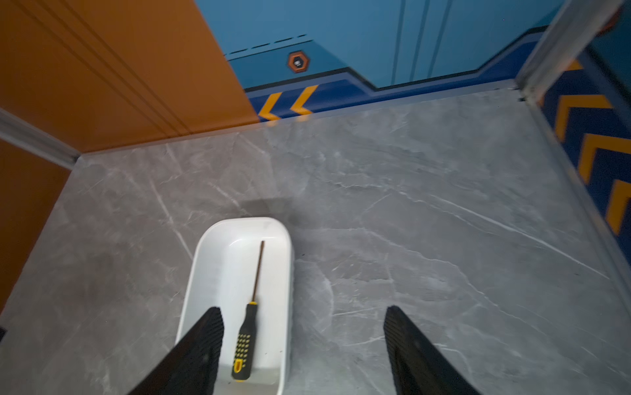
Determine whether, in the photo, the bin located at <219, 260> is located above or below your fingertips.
above
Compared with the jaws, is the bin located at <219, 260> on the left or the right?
left
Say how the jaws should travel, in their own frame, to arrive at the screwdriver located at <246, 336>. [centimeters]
9.9 left; 24.2 down; 14.8 forward
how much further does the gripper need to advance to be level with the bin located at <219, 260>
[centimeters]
24.7
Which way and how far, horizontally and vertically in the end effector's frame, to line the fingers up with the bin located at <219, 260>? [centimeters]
16.9 left; 19.0 down
